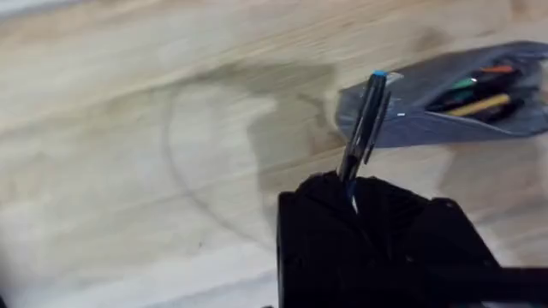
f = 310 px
distance from camera to point (206, 89):
39.1 centimeters
depth of point (92, 19):
37.5 centimeters
3D distance between point (294, 151) and point (537, 222):
34.8 centimeters
estimated 3D distance, point (220, 143) to point (206, 89):
7.0 centimeters
point (501, 218) depth value:
42.4 centimeters
point (294, 151) distance from lens:
40.5 centimeters
which farther point (445, 111) or point (537, 222):
point (537, 222)
